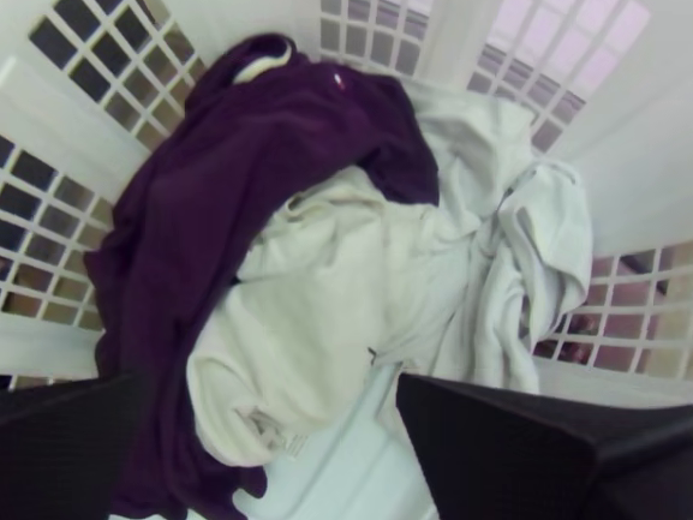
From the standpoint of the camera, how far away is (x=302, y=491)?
28.0cm

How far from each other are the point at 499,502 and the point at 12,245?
0.263m

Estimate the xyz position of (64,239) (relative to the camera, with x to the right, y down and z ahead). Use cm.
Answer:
(-18.5, -1.6, 22.9)

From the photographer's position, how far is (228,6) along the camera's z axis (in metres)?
0.242

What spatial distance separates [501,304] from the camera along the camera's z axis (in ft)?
0.849

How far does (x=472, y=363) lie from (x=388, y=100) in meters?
0.185

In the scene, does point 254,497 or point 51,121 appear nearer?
point 51,121

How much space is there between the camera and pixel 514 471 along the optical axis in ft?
0.203

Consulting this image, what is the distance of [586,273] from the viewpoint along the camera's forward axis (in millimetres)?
252

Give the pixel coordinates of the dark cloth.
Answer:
(208,198)

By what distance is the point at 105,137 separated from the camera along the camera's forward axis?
0.733ft

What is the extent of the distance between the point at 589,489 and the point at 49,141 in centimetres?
26.5

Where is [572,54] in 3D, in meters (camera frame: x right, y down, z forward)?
(0.146, -0.126, 0.207)

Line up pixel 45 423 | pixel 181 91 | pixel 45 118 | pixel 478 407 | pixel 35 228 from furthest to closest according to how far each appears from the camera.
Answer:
1. pixel 181 91
2. pixel 35 228
3. pixel 45 118
4. pixel 478 407
5. pixel 45 423

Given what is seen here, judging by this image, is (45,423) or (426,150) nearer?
(45,423)

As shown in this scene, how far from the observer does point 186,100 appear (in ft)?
0.896

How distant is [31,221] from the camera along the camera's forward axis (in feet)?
0.637

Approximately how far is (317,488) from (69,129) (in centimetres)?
30.2

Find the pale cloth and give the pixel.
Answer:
[339, 294]
